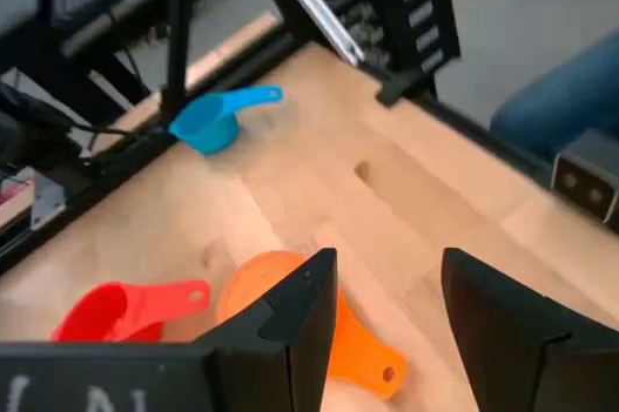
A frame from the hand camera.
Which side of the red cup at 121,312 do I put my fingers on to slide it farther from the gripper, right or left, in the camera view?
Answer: Right
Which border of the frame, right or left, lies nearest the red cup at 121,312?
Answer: Left
